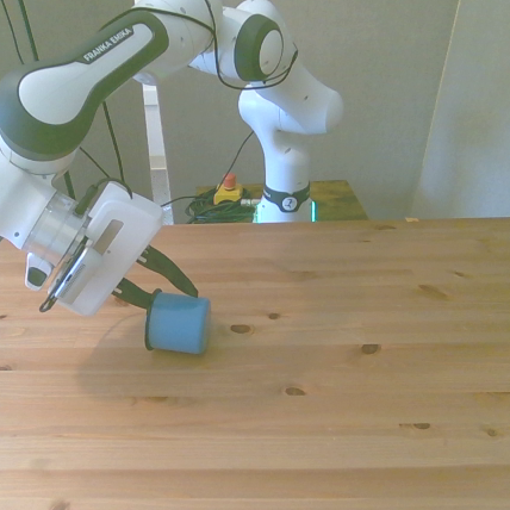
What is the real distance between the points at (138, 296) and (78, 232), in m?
0.124
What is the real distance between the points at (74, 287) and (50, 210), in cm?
12.2
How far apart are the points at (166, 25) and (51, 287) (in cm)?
38.8
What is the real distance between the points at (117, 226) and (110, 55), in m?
0.199
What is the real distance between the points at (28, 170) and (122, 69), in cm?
16.5
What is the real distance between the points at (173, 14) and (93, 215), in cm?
31.9
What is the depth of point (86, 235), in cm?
56.3
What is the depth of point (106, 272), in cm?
59.6
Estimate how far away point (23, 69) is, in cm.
47.8
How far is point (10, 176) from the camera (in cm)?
52.9
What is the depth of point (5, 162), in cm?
54.1
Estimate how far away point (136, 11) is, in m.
0.584
